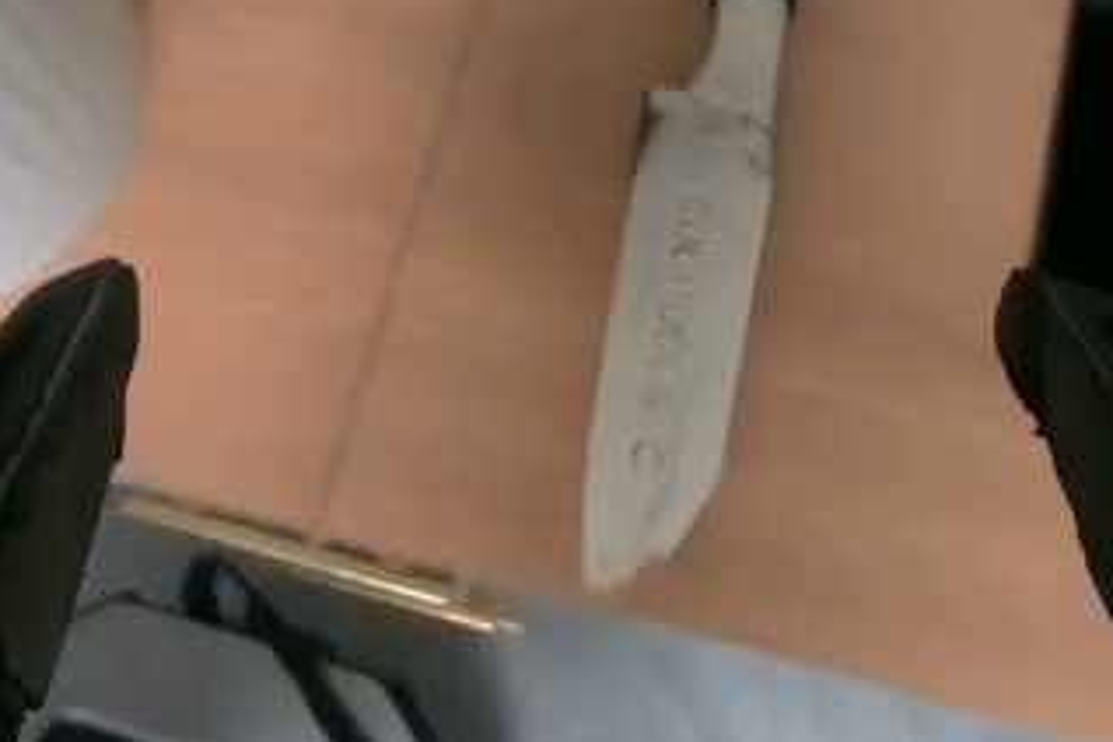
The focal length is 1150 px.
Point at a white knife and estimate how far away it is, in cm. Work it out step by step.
Position in the image: (701, 138)
Edge pixels: (636, 182), (764, 204)
Apparent size = sqrt((764 - 636)^2 + (204 - 182)^2) = 130 px
True size: about 4.0 cm
Distance from the camera = focal length * true size / apparent size = 1150 * 4.0 / 130 = 35.4 cm
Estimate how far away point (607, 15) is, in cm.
39.8
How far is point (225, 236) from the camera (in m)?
0.388
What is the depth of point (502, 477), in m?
0.355
